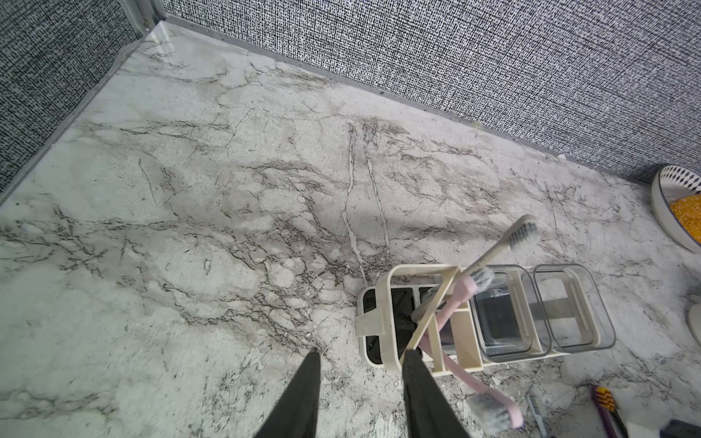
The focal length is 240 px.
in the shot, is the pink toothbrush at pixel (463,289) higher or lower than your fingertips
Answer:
The pink toothbrush at pixel (463,289) is higher in the shot.
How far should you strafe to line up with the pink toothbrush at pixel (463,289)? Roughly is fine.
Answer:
Best guess: 6 cm right.
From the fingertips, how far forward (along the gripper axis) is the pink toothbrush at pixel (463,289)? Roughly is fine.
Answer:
I'd say 4 cm.
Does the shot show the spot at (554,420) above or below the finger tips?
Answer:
In the shot, the spot at (554,420) is below the finger tips.
